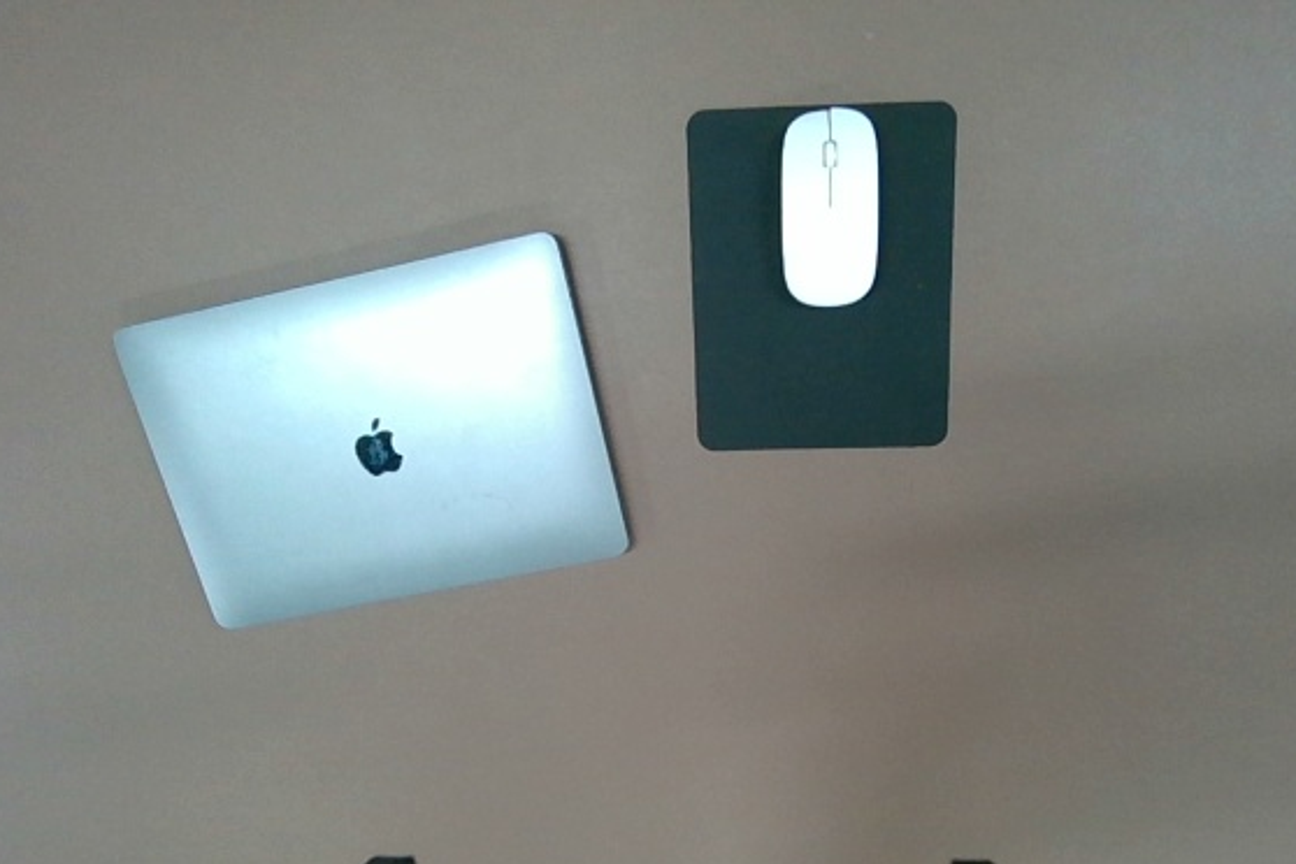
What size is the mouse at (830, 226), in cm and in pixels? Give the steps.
Actual size ≈ 11.3 cm
Edge pixels: (830, 108), (830, 305)
Size in the image = 305 − 108 = 197 px
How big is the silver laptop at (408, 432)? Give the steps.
Actual size ≈ 30.6 cm
Edge pixels: (167, 488), (590, 391)
Size in the image = √((590 − 167)² + (488 − 391)²) = 434 px
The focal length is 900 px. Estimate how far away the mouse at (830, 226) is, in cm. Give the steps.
Depth = focal length × actual size / size in the image = 900 × 11.3 / 197 = 51.6 cm
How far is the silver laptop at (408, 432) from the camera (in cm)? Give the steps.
Depth = focal length × actual size / size in the image = 900 × 30.6 / 434 = 63.5 cm
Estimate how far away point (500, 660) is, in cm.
64.7
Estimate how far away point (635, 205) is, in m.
0.565
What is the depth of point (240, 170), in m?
0.566
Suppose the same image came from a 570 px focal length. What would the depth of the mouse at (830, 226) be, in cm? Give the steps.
Depth = focal length × actual size / size in the image = 570 × 11.3 / 197 = 32.7 cm
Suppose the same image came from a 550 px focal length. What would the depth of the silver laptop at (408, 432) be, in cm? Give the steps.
Depth = focal length × actual size / size in the image = 550 × 30.6 / 434 = 38.8 cm
